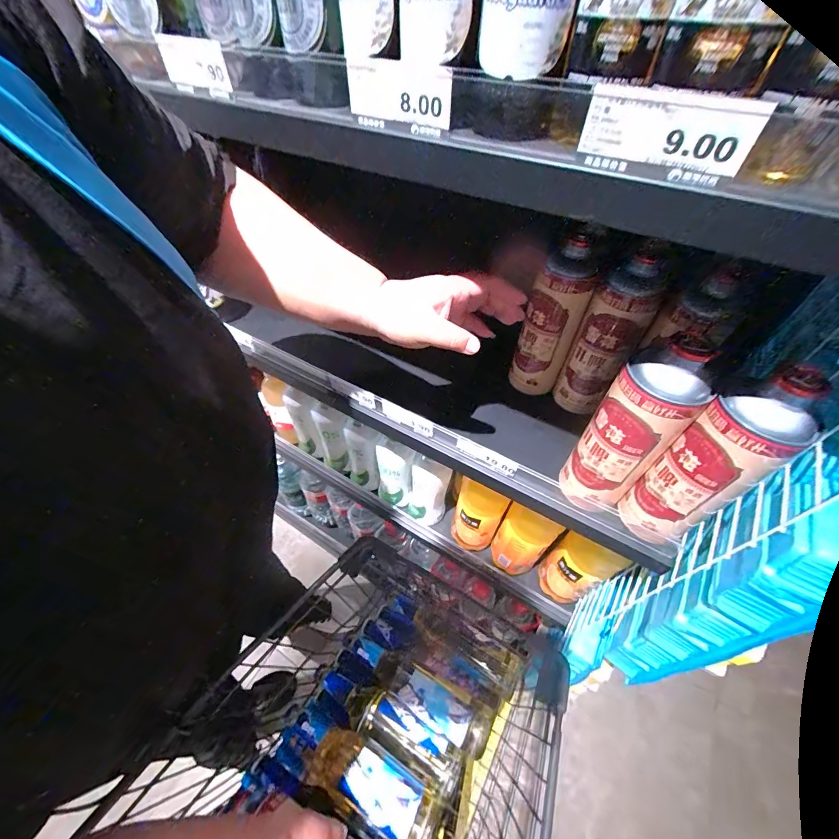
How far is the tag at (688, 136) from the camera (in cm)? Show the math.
Endpoints: (586, 113), (756, 141)
Real span ≈ 10.0 cm
Span in pixels = √((756 - 586)² + (141 - 113)²) = 172 px
Focal length ≈ 360 px
Distance from the camera = focal length × real span / span in pixels = 360 × 10.0 / 172 = 20.9 cm
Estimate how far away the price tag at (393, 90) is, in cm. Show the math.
Endpoints: (347, 85), (451, 99)
Real span ≈ 7.9 cm
Span in pixels = √((451 - 347)² + (99 - 85)²) = 105 px
Distance from the camera = focal length × real span / span in pixels = 360 × 7.9 / 105 = 27.1 cm
